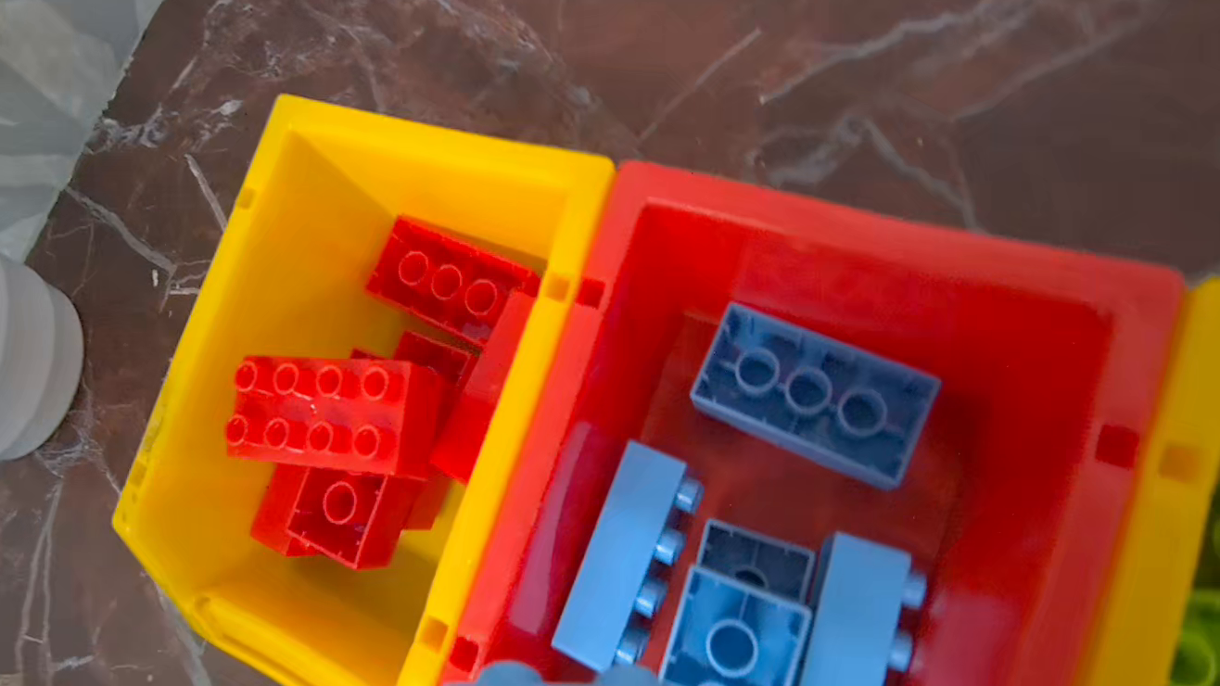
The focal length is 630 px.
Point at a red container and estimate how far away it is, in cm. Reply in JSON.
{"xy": [1036, 328], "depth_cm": 14.2}
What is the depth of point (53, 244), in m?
0.352
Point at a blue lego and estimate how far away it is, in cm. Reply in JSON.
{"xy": [839, 405], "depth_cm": 18.2}
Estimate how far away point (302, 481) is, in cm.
21.2
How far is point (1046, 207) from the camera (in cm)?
20.0
